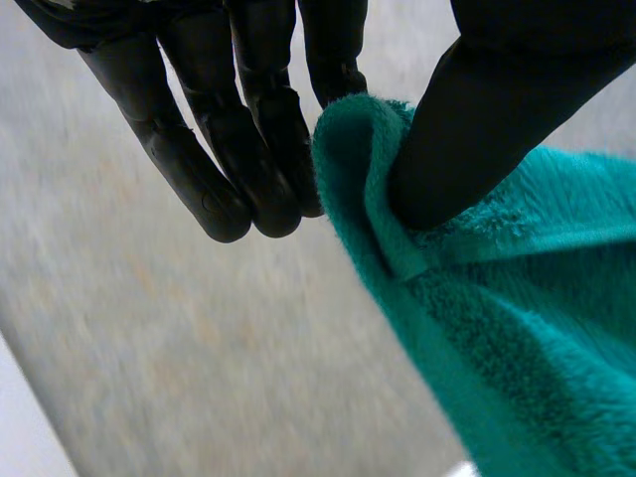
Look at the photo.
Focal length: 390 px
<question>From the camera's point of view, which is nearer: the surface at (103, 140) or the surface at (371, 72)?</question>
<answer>The surface at (103, 140)</answer>
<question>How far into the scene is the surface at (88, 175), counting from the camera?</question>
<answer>About 25.8 in</answer>
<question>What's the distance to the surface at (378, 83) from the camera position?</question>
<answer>About 32.7 in</answer>
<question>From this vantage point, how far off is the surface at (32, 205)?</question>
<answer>About 24.8 in</answer>
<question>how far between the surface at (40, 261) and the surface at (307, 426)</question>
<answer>About 20.2 in</answer>
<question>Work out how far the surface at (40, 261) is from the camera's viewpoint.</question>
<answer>About 24.4 in</answer>
